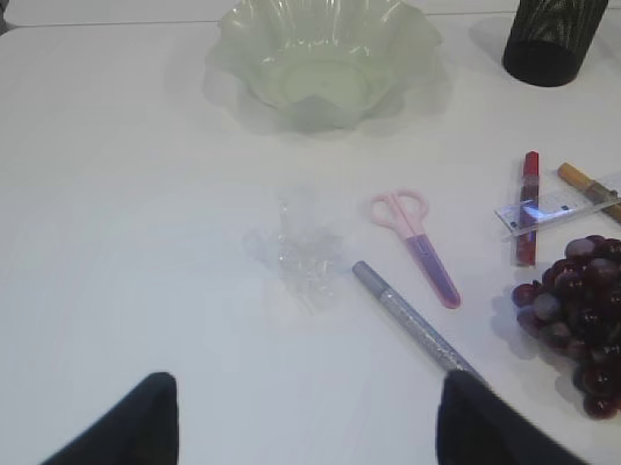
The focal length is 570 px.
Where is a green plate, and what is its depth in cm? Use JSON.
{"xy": [327, 58], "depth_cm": 62.0}
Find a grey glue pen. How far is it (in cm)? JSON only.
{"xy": [413, 324], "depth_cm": 40.2}
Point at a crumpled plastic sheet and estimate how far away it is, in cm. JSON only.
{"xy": [302, 250], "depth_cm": 45.7}
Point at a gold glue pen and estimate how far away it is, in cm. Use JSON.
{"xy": [613, 210], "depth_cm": 47.7}
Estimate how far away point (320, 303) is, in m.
0.425
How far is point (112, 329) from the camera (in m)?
0.412
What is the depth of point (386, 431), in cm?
36.4
